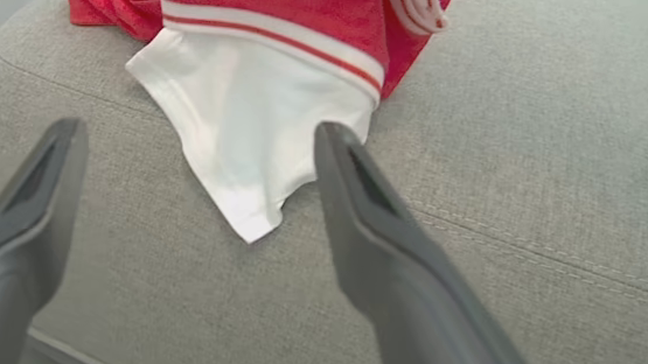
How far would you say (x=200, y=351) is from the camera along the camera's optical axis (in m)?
0.355

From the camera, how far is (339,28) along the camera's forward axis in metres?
0.303

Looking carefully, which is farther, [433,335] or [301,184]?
[301,184]

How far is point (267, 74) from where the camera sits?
31.6cm

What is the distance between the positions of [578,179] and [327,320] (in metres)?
0.150

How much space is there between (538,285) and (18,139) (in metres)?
0.299

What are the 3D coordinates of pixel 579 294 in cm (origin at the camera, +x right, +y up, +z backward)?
(11.9, -5.2, -31.5)

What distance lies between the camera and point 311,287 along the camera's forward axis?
0.319 metres

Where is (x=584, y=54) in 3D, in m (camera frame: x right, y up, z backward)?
(0.173, 0.088, -0.427)

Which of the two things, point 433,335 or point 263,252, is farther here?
point 263,252

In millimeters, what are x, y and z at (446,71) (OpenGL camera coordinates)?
(74, 69, -374)

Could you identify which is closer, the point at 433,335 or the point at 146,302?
the point at 433,335

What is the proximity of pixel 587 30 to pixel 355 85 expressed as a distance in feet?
0.765

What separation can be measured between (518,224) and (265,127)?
13.5cm

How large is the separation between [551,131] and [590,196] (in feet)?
0.142

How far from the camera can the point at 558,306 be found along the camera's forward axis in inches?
12.35

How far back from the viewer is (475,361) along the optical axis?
0.075 metres

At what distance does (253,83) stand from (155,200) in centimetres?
8.7

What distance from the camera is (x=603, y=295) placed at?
316 millimetres

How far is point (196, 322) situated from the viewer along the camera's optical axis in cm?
34.6

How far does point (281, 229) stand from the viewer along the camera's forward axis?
0.316 m
